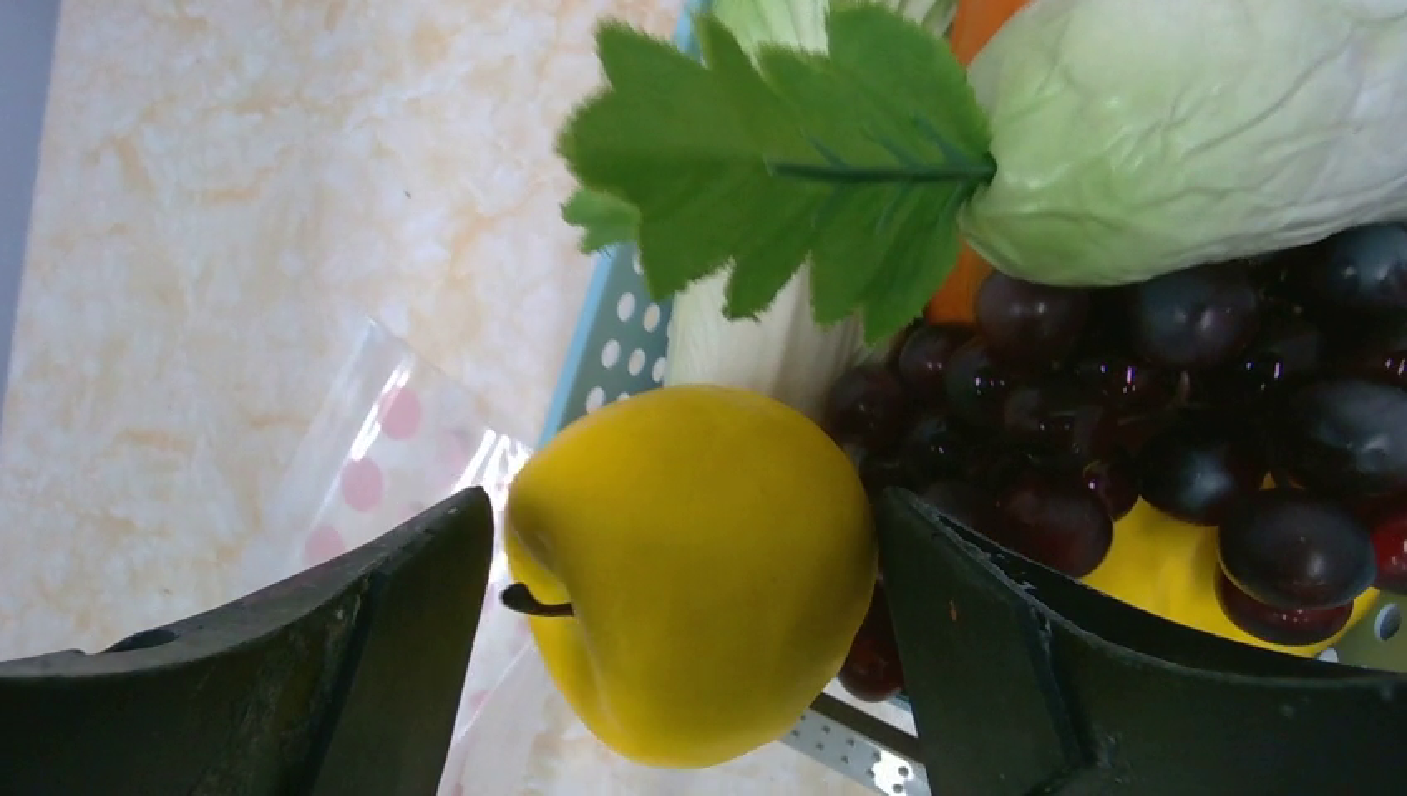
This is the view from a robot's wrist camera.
1. the yellow fruit at (691, 526), width
(in centimetres)
7.5 cm
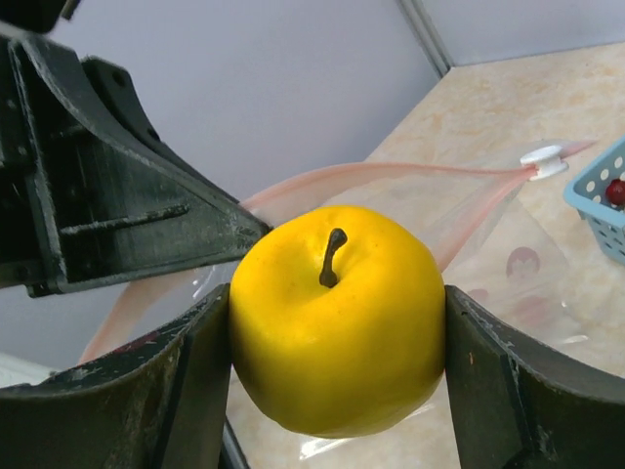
2. the yellow apple at (338, 319), width
(in centimetres)
6.3 cm
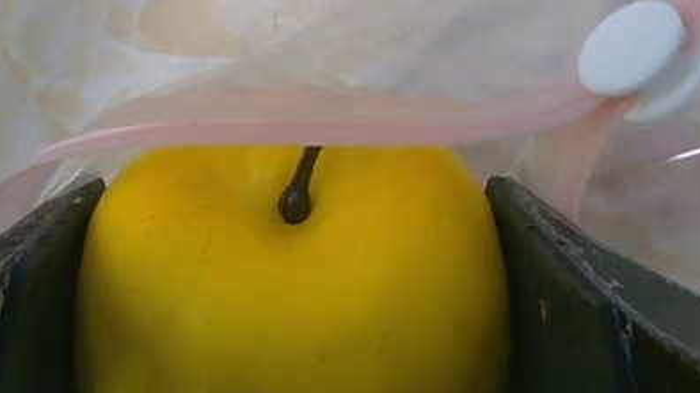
3. the white slider at (636, 61), width
(in centimetres)
2.5 cm
